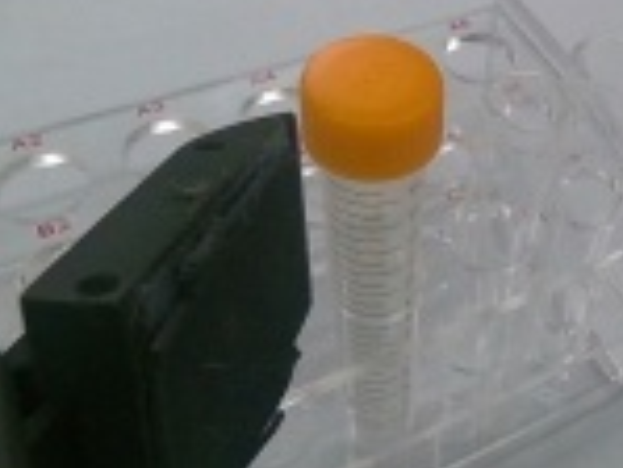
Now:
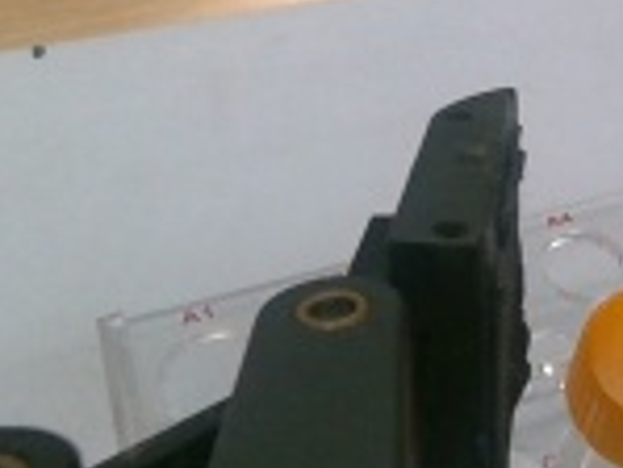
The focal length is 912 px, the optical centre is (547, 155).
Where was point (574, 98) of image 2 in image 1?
out of view
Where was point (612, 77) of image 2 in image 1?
out of view
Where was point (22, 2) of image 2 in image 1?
out of view
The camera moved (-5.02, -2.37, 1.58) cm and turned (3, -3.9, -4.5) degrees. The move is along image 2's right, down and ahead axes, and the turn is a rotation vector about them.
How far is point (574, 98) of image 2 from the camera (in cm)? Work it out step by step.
Same point in image 1: out of view, so can't triangulate
Depth by eye ≈ 32.6 cm
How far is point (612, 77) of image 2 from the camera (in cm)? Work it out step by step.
Same point in image 1: out of view, so can't triangulate
Depth by eye ≈ 33.8 cm
